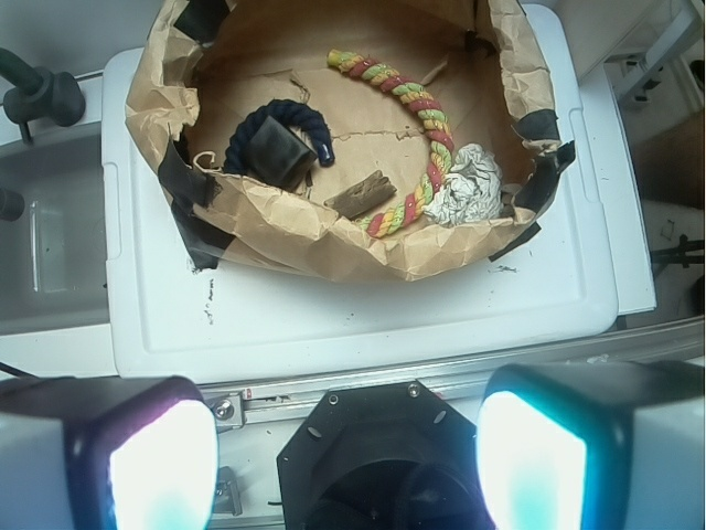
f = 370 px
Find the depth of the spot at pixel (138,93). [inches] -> 8.3 inches
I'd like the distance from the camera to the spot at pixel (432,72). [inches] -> 11.7 inches
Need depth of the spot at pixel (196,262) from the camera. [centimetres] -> 31.4 centimetres
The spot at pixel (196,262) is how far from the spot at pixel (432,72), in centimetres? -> 25.7 centimetres
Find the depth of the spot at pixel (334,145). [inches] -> 12.1 inches
